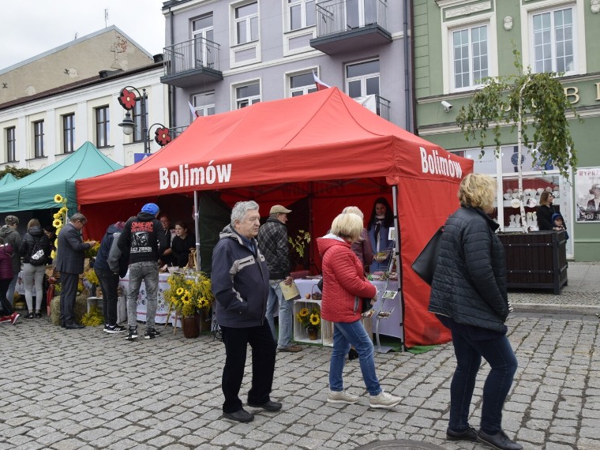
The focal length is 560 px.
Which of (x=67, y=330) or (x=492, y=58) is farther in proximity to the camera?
(x=492, y=58)

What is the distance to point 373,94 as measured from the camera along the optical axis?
16576 mm

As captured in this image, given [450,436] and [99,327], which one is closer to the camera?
[450,436]

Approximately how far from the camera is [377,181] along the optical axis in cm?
893

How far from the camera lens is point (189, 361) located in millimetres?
6157

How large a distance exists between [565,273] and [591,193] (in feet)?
13.9

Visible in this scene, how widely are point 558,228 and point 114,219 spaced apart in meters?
8.44

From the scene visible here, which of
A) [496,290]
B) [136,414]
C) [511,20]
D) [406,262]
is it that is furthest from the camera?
[511,20]

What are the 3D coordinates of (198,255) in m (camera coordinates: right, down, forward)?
(-1.43, 0.43, 7.83)

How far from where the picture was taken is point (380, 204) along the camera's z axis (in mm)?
7871

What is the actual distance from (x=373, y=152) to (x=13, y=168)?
22806mm

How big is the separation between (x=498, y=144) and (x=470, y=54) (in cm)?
519

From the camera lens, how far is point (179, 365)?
603 cm

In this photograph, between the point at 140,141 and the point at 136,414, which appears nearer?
the point at 136,414

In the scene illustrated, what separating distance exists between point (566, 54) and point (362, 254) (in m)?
10.8

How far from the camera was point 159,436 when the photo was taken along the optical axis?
4.02 m

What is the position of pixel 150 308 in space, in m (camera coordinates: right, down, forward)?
(-2.02, 1.12, 7.48)

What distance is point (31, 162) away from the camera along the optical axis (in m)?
26.2

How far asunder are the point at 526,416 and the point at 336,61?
14.8 metres

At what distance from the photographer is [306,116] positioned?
7.75 meters

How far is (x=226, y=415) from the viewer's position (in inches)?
170

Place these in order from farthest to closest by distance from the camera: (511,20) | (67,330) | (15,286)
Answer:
(511,20)
(15,286)
(67,330)

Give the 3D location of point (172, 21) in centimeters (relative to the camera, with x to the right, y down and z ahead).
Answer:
(-491, -783, 2138)
